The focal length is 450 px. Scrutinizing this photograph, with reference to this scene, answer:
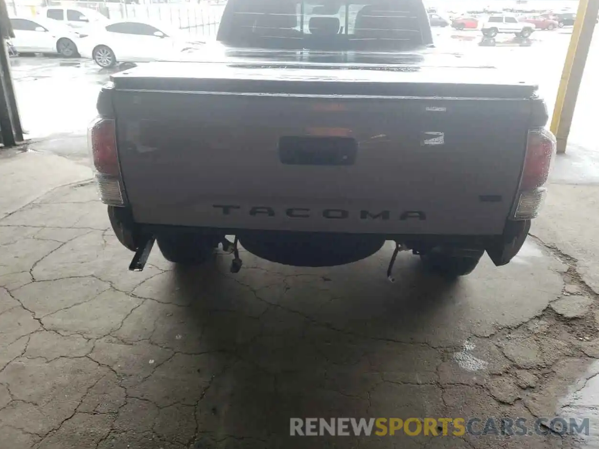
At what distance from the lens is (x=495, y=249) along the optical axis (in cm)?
222

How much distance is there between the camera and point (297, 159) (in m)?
1.99

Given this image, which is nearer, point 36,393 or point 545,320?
point 36,393

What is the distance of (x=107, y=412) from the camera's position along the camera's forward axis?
2167 millimetres

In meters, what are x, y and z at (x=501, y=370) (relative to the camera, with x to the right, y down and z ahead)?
(1.11, 0.80, 2.47)

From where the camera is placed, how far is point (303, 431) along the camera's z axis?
82.9 inches

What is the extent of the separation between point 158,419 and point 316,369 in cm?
84

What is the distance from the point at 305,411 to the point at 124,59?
13618 mm

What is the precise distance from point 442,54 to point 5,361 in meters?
3.38

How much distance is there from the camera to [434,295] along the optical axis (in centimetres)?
313

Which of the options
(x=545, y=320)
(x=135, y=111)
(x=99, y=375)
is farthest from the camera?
(x=545, y=320)

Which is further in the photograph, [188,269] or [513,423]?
[188,269]

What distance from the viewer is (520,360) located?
2546 mm

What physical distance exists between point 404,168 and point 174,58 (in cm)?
167

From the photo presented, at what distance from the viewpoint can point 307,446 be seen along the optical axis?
203cm

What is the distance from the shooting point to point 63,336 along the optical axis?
8.72 feet

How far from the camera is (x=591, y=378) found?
244 centimetres

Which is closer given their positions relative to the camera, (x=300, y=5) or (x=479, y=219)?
(x=479, y=219)

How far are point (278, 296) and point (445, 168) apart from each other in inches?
61.3

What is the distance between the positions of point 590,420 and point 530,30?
2946 cm

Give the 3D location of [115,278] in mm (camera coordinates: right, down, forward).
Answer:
(-1334, 389, 3256)

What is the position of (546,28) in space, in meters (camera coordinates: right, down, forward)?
(17.75, -14.12, 32.25)

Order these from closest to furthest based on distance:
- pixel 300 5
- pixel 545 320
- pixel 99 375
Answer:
pixel 99 375 → pixel 545 320 → pixel 300 5
